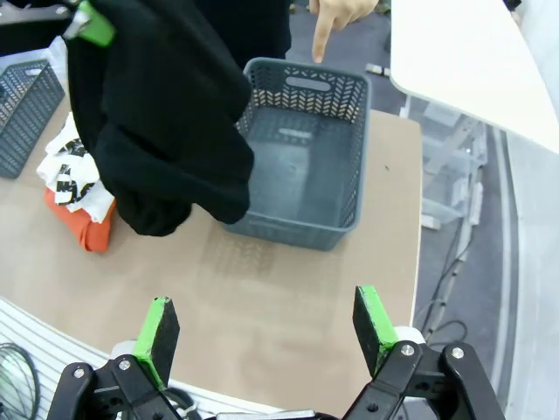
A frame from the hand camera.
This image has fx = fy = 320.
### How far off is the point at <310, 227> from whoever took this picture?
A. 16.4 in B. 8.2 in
A

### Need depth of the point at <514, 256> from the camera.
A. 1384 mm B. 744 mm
A

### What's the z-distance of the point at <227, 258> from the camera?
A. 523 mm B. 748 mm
A

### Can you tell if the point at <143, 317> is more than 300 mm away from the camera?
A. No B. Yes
B

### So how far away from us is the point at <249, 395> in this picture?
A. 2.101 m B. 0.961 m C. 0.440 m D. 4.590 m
C

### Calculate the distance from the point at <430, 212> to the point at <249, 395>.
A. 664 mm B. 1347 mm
B

